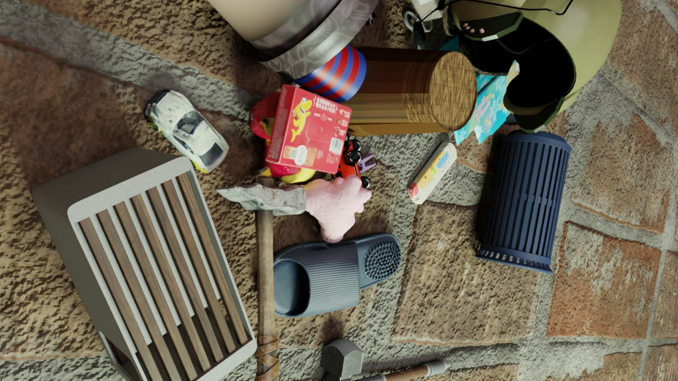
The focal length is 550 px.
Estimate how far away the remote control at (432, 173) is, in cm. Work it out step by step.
Edge pixels: (453, 144), (411, 200)
Real span across the view ≈ 11.8 cm
Span in pixels = √((453 - 411)² + (200 - 144)²) = 70 px
Depth = focal length · real span / span in pixels = 550 · 11.8 / 70 = 92.7 cm
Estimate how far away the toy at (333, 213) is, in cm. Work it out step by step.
Edge pixels: (305, 193), (371, 194)
Real span across the view ≈ 9.0 cm
Span in pixels = √((371 - 305)² + (194 - 193)²) = 66 px
Depth = focal length · real span / span in pixels = 550 · 9.0 / 66 = 75.0 cm
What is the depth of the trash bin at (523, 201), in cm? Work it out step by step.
Edge pixels: (539, 131), (517, 266)
Real span across the view ≈ 25.7 cm
Span in pixels = √((539 - 517)² + (266 - 131)²) = 137 px
Depth = focal length · real span / span in pixels = 550 · 25.7 / 137 = 103.2 cm
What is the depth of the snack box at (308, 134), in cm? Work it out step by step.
Edge pixels: (317, 94), (300, 168)
Real span across the view ≈ 9.1 cm
Span in pixels = √((317 - 300)² + (168 - 94)²) = 76 px
Depth = focal length · real span / span in pixels = 550 · 9.1 / 76 = 65.9 cm
